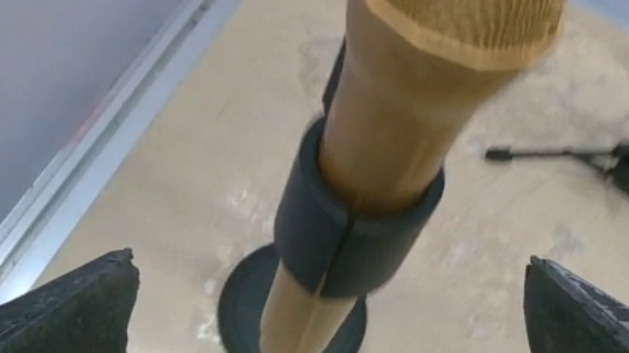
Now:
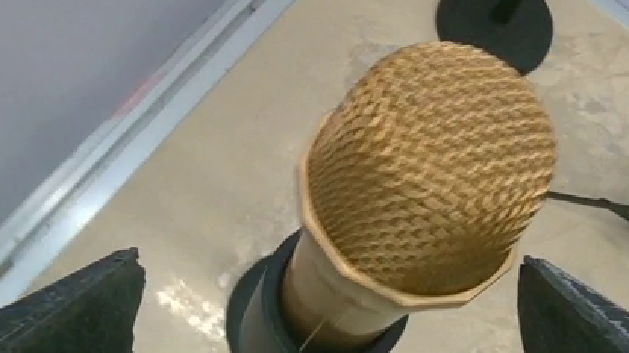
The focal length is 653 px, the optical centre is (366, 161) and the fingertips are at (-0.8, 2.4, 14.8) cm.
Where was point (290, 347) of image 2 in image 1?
[338, 209]
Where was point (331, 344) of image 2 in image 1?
[378, 207]
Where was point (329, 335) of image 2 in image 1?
[375, 199]
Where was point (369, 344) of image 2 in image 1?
[416, 202]
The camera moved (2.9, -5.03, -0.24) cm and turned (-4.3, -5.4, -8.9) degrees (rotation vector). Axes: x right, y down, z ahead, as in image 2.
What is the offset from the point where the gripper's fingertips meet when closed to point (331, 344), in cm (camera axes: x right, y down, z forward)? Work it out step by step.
In image 1: (378, 207)
Lens distortion: small
Without the rotation = (378, 207) rotated by (4.3, 5.4, 8.9) degrees = (436, 164)
Parallax in y = 164 - 344 = -180 px
Pixels from centre = 164 - 161 = 3 px
Depth = (focal length * move down - pixels from centre * move ahead) / parallax = (653 * (-5.03) - 3 * (-0.24)) / (-180) = (-3284.59 - (-0.72)) / (-180) = -3283.87 / (-180) = 18.2 cm
Right of the camera = (x - centre x) * depth / focal length = (331 - 366) * 18.2 / 653 = -1.0 cm
Down from the camera = (y - centre y) * depth / focal length = (344 - 161) * 18.2 / 653 = 5.1 cm
Offset = (right, down, depth) - fingertips = (-1.0, 5.1, 18.2) - (-0.8, 2.4, 14.8) = (-0.2, 2.7, 3.4) cm
Between the fingers? no
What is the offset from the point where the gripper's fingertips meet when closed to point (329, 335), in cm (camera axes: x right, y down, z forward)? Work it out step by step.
In image 1: (375, 199)
Lens distortion: small
Without the rotation = (375, 199) rotated by (4.3, 5.4, 8.9) degrees = (434, 156)
Parallax in y = 156 - 335 = -179 px
Pixels from centre = 156 - 161 = -5 px
Depth = (focal length * move down - pixels from centre * move ahead) / parallax = (653 * (-5.03) - (-5) * (-0.24)) / (-179) = (-3284.59 - 1.2) / (-179) = -3285.79 / (-179) = 18.4 cm
Right of the camera = (x - centre x) * depth / focal length = (329 - 366) * 18.4 / 653 = -1.0 cm
Down from the camera = (y - centre y) * depth / focal length = (335 - 161) * 18.4 / 653 = 4.9 cm
Offset = (right, down, depth) - fingertips = (-1.0, 4.9, 18.4) - (-0.8, 2.4, 14.8) = (-0.2, 2.5, 3.6) cm
Between the fingers? no
